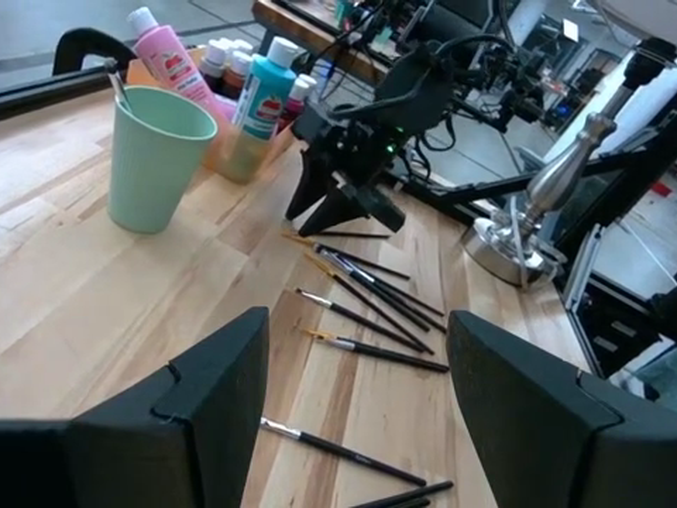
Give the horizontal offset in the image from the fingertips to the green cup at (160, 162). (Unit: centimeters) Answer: 13.4 to the left
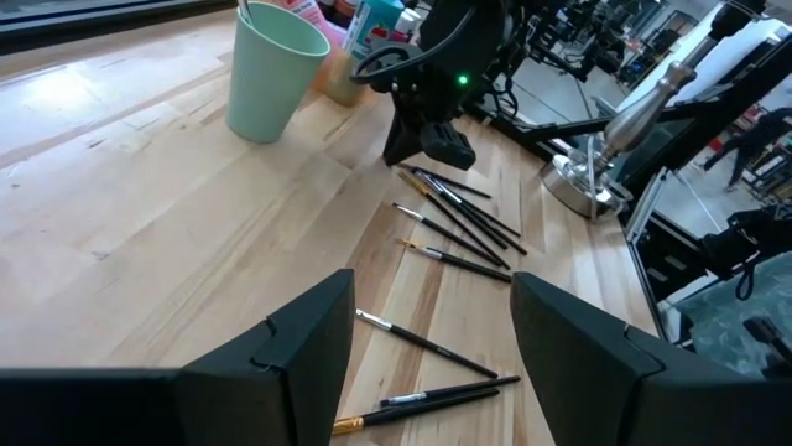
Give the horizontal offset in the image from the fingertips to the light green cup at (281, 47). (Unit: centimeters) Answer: 10.5 to the left
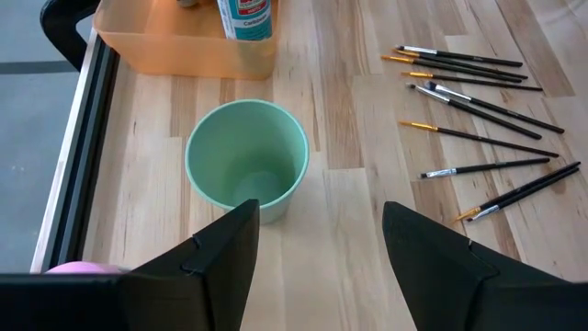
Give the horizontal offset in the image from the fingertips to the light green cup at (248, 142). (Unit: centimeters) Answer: 5.1 to the left
